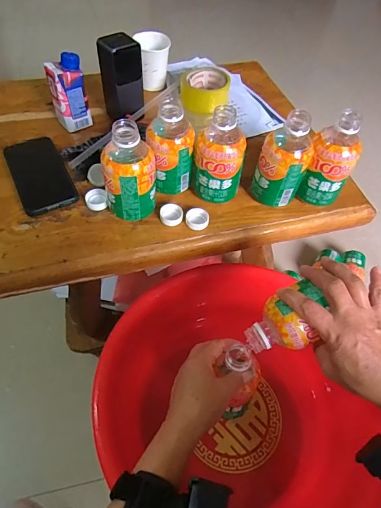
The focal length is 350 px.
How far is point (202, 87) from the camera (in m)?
0.63
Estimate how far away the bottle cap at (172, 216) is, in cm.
49.2
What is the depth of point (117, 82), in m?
0.55
